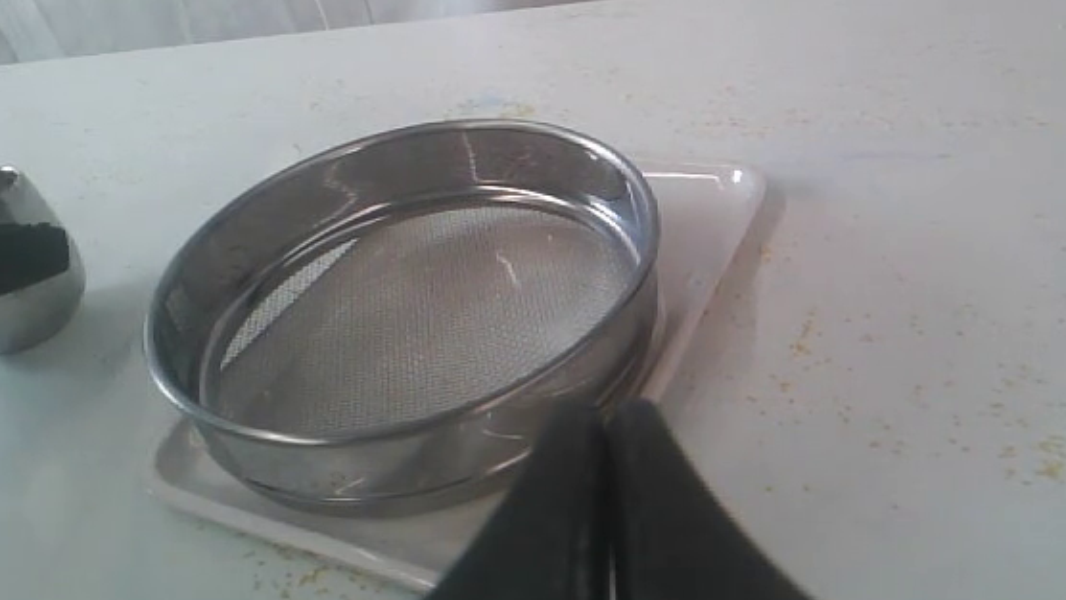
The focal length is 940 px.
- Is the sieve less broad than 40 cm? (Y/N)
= Y.
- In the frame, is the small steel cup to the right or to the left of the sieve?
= left
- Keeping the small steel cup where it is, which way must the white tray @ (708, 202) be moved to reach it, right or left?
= left
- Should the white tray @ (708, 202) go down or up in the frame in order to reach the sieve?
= down
